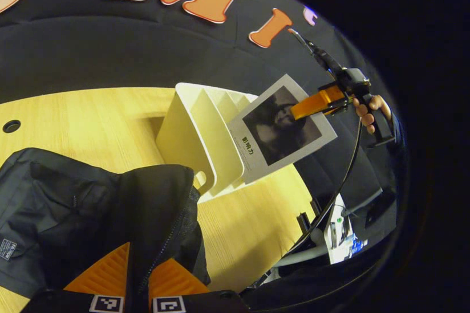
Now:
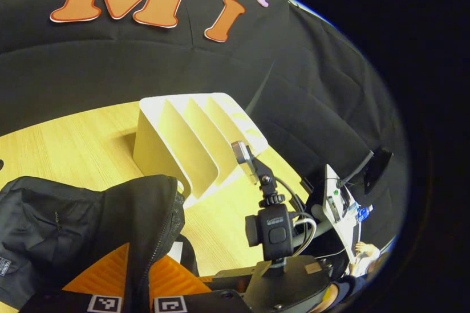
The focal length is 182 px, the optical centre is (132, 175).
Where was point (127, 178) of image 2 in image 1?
[147, 161]
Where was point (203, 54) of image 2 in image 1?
[243, 55]
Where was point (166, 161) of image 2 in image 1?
[193, 149]
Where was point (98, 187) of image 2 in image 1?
[115, 166]
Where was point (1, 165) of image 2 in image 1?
[17, 126]
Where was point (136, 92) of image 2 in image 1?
[169, 78]
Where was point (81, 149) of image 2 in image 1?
[104, 124]
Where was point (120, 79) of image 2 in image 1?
[157, 62]
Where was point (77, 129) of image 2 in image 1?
[103, 103]
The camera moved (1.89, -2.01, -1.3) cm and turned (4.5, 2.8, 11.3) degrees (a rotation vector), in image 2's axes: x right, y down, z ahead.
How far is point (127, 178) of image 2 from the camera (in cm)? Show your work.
Match in image 1: (147, 161)
Lens distortion: small
Without the rotation = (147, 161) rotated by (-4.5, -2.8, -11.3) degrees = (136, 173)
Disparity in x = 136 - 127 = 9 px, too small to triangulate
Estimated depth ≈ 48.5 cm
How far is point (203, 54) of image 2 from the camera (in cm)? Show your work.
Match in image 1: (243, 55)
Lens distortion: too large to triangulate
Estimated depth ≈ 48.0 cm
